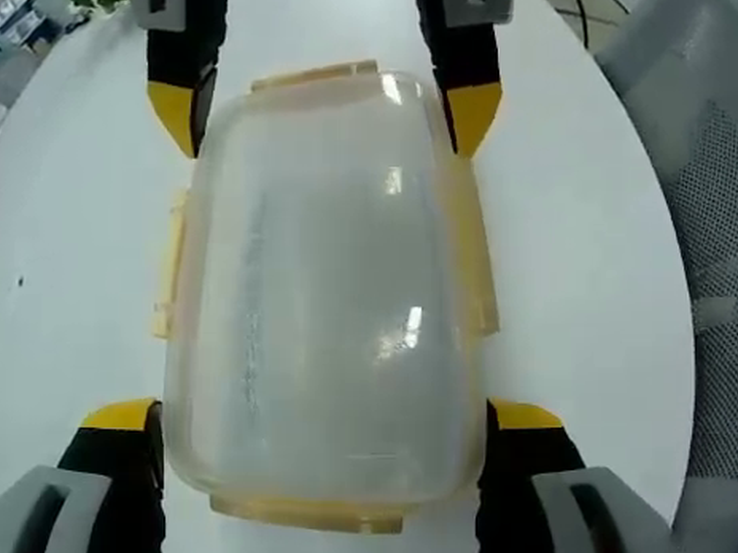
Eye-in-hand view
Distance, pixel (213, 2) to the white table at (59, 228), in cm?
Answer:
It comes to 33 centimetres.
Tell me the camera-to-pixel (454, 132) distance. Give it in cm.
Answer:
Maybe 12 centimetres.
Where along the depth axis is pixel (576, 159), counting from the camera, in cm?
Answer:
Close to 18 centimetres.
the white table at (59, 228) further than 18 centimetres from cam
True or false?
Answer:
True
